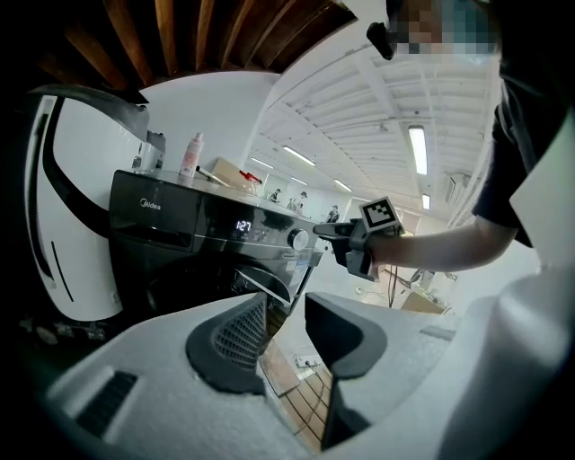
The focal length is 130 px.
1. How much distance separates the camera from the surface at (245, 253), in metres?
0.332 metres.
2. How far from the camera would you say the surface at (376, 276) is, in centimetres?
24.1 centimetres.
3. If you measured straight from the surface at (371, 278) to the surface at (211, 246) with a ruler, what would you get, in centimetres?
34.1 centimetres.
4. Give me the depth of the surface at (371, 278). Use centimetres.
23.2 centimetres.
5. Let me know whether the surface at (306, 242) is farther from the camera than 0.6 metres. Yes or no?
No.
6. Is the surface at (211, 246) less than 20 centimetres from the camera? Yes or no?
No.
